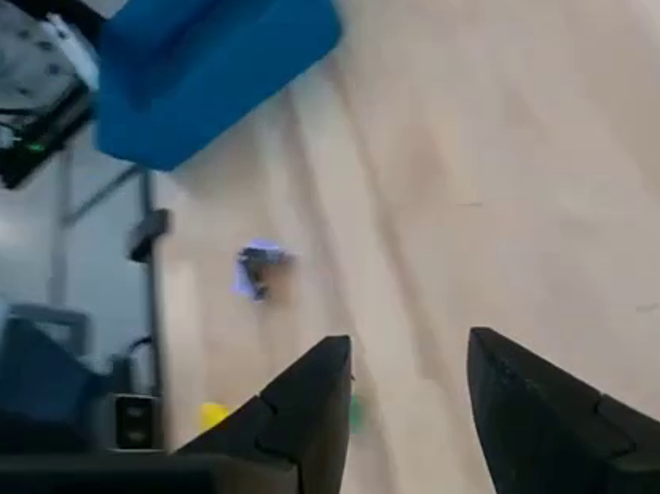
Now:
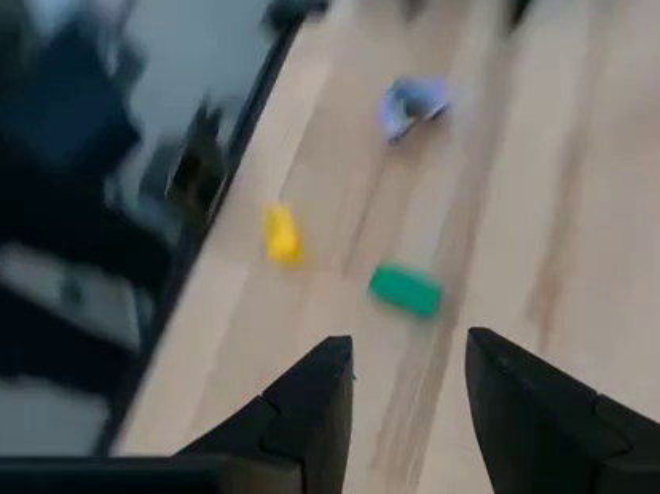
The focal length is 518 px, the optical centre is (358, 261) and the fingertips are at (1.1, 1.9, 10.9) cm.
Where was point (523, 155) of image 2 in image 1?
[355, 254]
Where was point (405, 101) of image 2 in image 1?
[250, 265]
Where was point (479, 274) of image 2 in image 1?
[374, 361]
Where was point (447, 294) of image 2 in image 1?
[362, 397]
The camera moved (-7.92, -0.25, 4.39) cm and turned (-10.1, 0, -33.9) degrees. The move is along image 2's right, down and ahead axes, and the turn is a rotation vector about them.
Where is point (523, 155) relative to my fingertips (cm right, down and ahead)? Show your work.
Same point in image 1: (355, 254)
Lens distortion: small
With the camera's turn undone = (355, 254) rotated by (10.1, 0, 33.9) degrees = (386, 166)
Parallax in x = 386 - 523 = -137 px
Pixels from centre = 386 - 358 = 28 px
Depth = (focal length * move right - pixels from centre * move ahead) / parallax = (518 * (-7.92) - 28 * 4.39) / (-137) = (-4102.56 - 122.92) / (-137) = -4225.48 / (-137) = 30.8 cm
Right of the camera = (x - centre x) * depth / focal length = (523 - 358) * 30.8 / 518 = 9.8 cm
Down from the camera = (y - centre y) * depth / focal length = (155 - 261) * 30.8 / 518 = -6.3 cm
From the fingertips = (right, down, depth) - fingertips = (9.8, -6.3, 30.8) - (1.1, 1.9, 10.9) = (8.7, -8.2, 19.9) cm
Between the fingers? no
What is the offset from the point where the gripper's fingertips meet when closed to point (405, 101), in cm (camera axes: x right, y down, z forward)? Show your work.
Same point in image 1: (250, 265)
Lens distortion: small
With the camera's turn undone = (250, 265) rotated by (10.1, 0, 33.9) degrees = (291, 115)
Parallax in x = 291 - 405 = -114 px
Pixels from centre = 291 - 358 = -67 px
Depth = (focal length * move right - pixels from centre * move ahead) / parallax = (518 * (-7.92) - (-67) * 4.39) / (-114) = (-4102.56 - (-294.13)) / (-114) = -3808.43 / (-114) = 33.4 cm
Right of the camera = (x - centre x) * depth / focal length = (405 - 358) * 33.4 / 518 = 3.0 cm
Down from the camera = (y - centre y) * depth / focal length = (101 - 261) * 33.4 / 518 = -10.3 cm
From the fingertips = (right, down, depth) - fingertips = (3.0, -10.3, 33.4) - (1.1, 1.9, 10.9) = (1.9, -12.2, 22.5) cm
Between the fingers? no
